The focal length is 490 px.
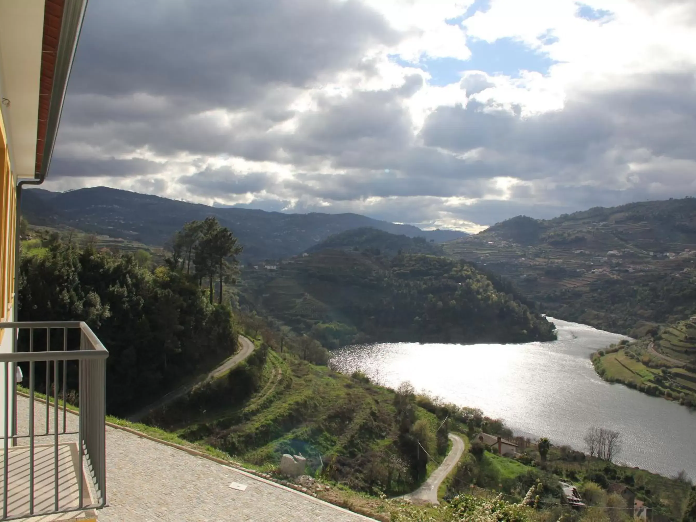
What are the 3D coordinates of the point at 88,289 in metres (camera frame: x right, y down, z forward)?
(-12.41, 1.36, 24.16)

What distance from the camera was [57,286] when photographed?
71.4ft

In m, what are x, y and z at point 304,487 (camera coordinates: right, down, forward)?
(-0.74, 3.90, 8.55)

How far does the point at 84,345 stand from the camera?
3.71 m

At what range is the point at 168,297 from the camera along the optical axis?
1107 inches

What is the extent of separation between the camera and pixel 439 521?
7589mm

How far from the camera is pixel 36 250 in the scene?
78.6 ft

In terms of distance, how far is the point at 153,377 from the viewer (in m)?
24.8

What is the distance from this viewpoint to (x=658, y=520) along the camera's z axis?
83.6ft

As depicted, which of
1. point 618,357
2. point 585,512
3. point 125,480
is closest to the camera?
point 125,480

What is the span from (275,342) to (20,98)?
3937cm

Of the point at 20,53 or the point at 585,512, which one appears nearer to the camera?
the point at 20,53

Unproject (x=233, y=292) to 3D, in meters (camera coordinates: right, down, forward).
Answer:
(-15.53, 4.28, 68.01)

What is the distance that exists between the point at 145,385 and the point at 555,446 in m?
30.1

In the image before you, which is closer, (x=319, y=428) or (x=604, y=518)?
(x=604, y=518)

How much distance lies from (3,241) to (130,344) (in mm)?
22130

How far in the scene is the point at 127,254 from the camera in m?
29.3

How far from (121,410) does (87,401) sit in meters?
22.6

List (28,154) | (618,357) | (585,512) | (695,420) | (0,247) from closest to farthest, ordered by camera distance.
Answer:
1. (0,247)
2. (28,154)
3. (585,512)
4. (695,420)
5. (618,357)

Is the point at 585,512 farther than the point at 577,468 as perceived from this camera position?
No

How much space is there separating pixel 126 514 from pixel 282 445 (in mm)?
16513

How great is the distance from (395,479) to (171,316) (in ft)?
47.3

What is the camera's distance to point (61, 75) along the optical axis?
367 cm
